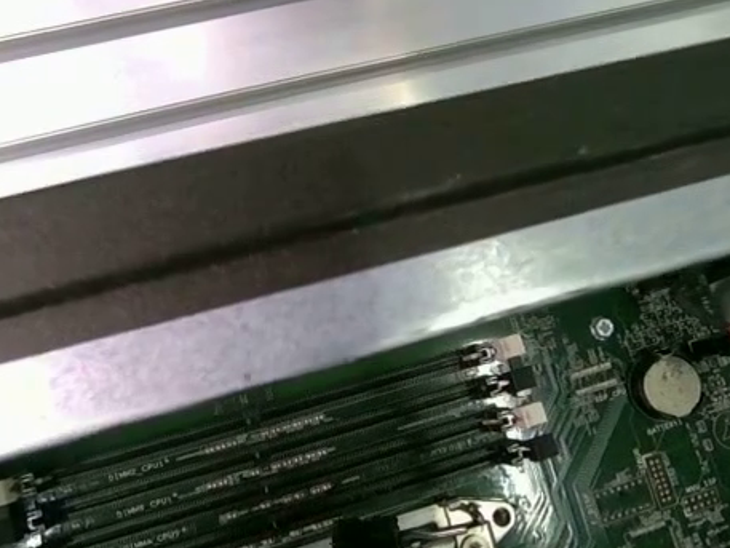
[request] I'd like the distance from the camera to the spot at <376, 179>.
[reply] 5 cm
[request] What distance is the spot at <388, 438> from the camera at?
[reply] 19 cm
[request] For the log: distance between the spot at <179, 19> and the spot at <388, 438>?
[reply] 17 cm
